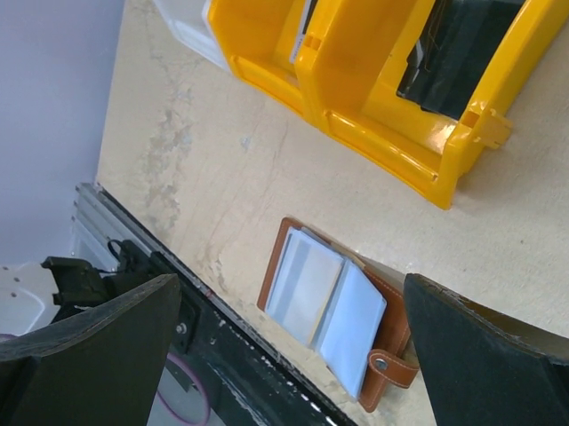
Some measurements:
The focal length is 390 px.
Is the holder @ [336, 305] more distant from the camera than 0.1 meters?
yes
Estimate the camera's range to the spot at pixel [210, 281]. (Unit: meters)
About 0.465 meters from the camera.
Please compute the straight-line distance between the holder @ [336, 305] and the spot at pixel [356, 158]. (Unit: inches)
Best guess: 5.0 inches.
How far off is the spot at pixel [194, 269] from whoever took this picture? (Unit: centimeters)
That's 48.7 centimeters.
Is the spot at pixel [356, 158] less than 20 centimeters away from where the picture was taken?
no
